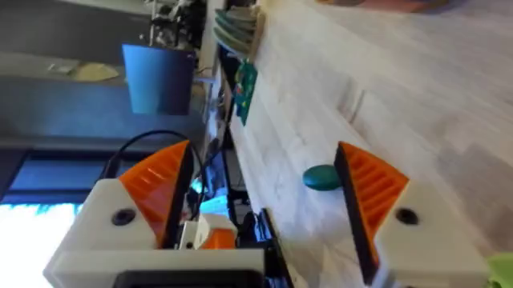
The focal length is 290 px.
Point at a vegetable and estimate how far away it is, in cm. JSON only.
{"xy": [322, 176], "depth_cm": 37.3}
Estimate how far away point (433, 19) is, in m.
0.263
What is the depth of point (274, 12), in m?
0.717
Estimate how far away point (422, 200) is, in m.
0.154
